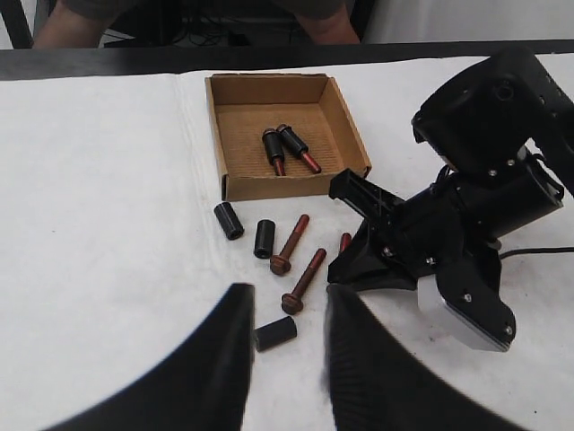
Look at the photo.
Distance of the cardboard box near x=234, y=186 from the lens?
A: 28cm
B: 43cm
B
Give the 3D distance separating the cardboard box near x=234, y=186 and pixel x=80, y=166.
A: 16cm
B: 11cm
A
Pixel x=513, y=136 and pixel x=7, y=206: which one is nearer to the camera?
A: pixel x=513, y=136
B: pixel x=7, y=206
A
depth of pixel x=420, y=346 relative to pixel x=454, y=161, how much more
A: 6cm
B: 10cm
B
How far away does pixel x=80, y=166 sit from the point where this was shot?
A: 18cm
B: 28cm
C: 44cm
C
